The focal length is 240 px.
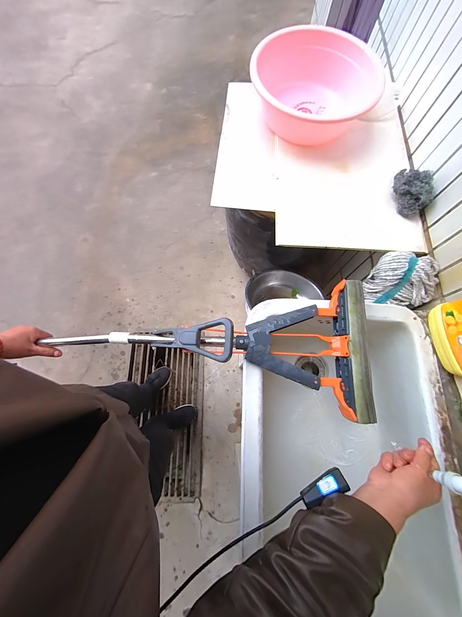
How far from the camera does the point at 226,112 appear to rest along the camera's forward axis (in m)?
0.786

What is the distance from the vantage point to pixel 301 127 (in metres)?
0.732

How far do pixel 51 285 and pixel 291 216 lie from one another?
5.256 ft

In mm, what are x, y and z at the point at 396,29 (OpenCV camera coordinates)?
(607, -1023, 877)

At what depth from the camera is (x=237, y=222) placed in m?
0.927

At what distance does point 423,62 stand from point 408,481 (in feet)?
3.756

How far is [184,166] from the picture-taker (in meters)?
1.818

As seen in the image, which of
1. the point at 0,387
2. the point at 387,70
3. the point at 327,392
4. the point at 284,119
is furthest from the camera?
the point at 387,70

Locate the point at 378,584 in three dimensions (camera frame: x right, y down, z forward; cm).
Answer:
(16.9, 31.7, 27.5)

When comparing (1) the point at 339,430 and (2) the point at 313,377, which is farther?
(1) the point at 339,430

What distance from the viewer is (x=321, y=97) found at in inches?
31.58

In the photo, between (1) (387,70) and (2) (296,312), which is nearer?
(2) (296,312)

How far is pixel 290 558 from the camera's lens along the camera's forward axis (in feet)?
0.905

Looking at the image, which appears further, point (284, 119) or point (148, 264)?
point (148, 264)

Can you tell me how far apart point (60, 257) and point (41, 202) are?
0.495m

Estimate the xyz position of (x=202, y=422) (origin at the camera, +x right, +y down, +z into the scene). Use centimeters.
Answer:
(-15.2, 60.2, 126.5)

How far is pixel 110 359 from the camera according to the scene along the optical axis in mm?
1392

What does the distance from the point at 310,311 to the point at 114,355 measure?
4.158 ft

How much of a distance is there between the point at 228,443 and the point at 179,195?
1.631 meters

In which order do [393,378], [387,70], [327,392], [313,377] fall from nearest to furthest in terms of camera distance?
1. [313,377]
2. [393,378]
3. [327,392]
4. [387,70]

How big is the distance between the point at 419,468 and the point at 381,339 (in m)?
0.289

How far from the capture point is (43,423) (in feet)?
0.695

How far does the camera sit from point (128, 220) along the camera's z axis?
5.523 feet
